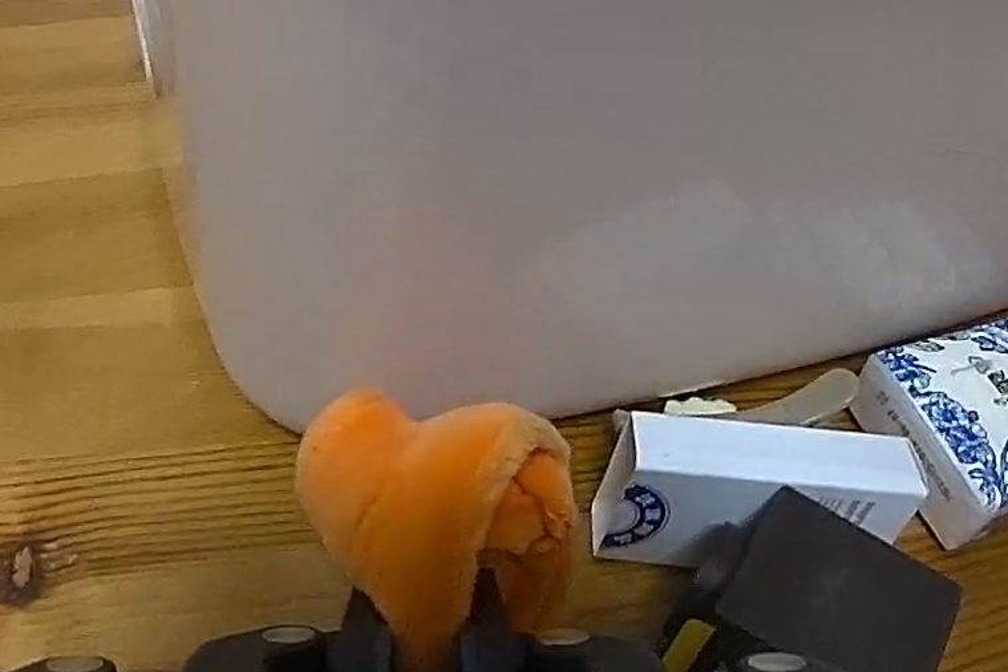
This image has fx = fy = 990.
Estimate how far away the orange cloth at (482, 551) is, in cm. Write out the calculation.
Real span ~ 3.1 cm
Opposite edges: (362, 593), (581, 518)
Span in the image = sqrt((581 - 362)**2 + (593 - 518)**2) = 231 px
Depth = focal length * real span / span in the image = 990 * 3.1 / 231 = 13.3 cm
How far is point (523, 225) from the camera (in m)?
0.15
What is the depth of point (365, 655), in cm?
10.8
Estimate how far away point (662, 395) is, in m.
0.21
